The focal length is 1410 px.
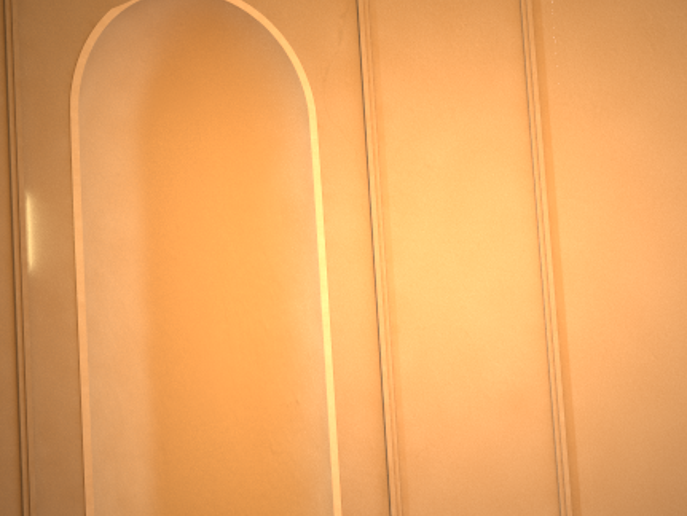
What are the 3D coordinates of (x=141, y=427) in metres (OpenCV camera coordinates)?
(-0.79, 0.67, 5.58)

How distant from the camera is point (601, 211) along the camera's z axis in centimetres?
558

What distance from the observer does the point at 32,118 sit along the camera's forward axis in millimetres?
5116

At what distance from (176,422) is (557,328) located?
1.56 meters

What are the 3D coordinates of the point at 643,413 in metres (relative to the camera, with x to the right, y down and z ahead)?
(1.17, 0.61, 5.46)

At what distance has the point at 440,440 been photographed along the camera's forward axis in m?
5.46

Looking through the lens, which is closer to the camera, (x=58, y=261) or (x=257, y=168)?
(x=58, y=261)

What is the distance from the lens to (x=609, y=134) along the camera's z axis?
18.4ft

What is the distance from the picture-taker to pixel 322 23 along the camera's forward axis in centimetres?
561

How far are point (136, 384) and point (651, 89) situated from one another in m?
2.35

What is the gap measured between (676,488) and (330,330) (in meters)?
1.47

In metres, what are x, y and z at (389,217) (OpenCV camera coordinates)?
(0.18, -0.16, 5.55)

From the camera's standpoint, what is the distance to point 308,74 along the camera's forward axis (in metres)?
5.56

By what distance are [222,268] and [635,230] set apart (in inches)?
65.7

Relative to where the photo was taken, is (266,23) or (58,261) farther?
(266,23)

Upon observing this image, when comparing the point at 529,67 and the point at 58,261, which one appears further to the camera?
the point at 529,67

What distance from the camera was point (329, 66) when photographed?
559cm

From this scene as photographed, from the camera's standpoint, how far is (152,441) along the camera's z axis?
18.4ft

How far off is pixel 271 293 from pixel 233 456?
67 centimetres

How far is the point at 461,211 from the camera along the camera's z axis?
5.58 metres

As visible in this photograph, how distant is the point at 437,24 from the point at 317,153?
73cm
